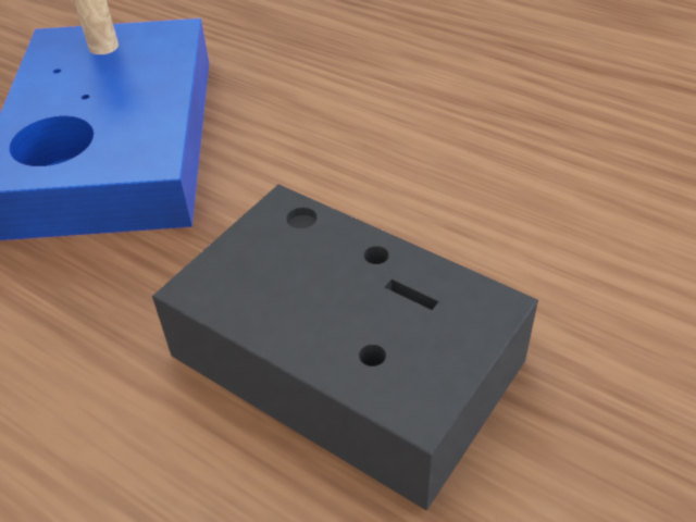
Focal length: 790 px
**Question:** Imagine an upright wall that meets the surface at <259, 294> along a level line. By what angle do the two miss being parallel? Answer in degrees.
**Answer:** 90 deg.

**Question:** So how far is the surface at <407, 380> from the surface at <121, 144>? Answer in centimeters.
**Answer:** 19 centimeters.

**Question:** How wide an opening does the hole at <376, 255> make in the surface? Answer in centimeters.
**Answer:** 1 centimeter.

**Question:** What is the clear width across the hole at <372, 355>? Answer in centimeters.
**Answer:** 1 centimeter.

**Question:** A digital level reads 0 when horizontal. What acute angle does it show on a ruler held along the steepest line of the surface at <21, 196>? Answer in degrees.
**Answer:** 88 deg.

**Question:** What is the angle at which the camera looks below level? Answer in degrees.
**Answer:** 46 deg.

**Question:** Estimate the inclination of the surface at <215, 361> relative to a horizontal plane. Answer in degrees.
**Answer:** 90 deg.

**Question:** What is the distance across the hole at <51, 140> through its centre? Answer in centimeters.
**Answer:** 4 centimeters.

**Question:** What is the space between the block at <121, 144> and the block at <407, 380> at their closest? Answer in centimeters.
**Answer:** 5 centimeters.

